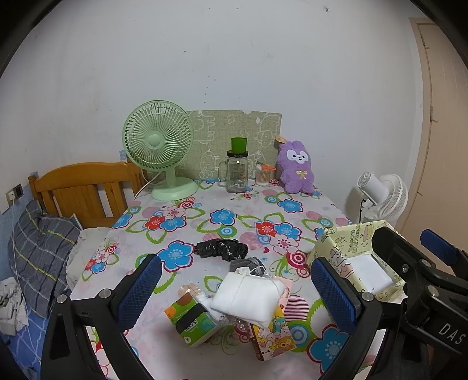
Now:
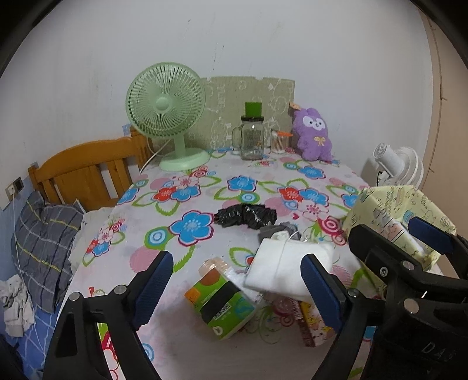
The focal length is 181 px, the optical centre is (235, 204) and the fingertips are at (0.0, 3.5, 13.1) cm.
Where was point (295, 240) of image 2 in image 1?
[253, 275]
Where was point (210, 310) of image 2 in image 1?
[182, 324]
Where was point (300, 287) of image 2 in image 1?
[251, 313]
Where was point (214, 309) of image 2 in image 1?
[186, 323]
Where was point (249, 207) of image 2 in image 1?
[222, 243]
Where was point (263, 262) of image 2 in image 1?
[225, 291]
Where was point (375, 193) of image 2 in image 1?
[336, 233]
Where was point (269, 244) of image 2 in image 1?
[232, 276]
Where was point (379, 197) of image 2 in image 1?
[342, 236]
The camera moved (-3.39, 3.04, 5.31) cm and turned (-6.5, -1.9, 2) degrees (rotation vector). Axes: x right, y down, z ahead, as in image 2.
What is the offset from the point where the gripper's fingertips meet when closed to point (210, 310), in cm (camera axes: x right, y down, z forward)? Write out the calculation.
Same point in image 1: (182, 324)
Lens distortion: too large to triangulate
Depth by eye ≈ 16.7 cm
Right of the camera ≈ -2.7 cm
Down from the camera ≈ 11.3 cm
Offset = (right, down, depth) - fingertips = (-2.7, 11.3, 16.7) - (0.0, 3.5, 13.1) = (-2.7, 7.8, 3.6) cm
Between the fingers? no
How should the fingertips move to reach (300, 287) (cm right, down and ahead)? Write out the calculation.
Same point in image 1: (251, 313)
Lens distortion: too large to triangulate
Depth by eye ≈ 15.1 cm
Right of the camera ≈ 6.2 cm
Down from the camera ≈ 7.9 cm
Offset = (right, down, depth) - fingertips = (6.2, 7.9, 15.1) - (0.0, 3.5, 13.1) = (6.2, 4.4, 2.0) cm
Between the fingers? no
